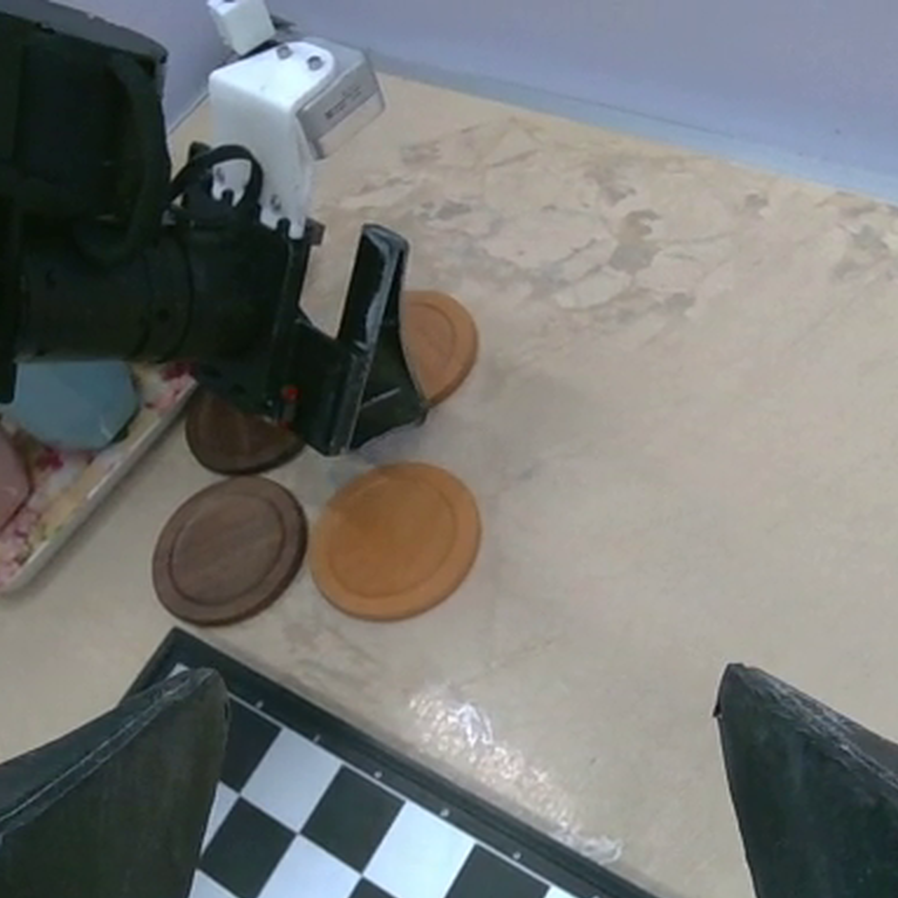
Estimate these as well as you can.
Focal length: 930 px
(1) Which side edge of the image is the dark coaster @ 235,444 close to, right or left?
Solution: left
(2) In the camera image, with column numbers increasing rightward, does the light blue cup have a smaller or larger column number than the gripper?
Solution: smaller
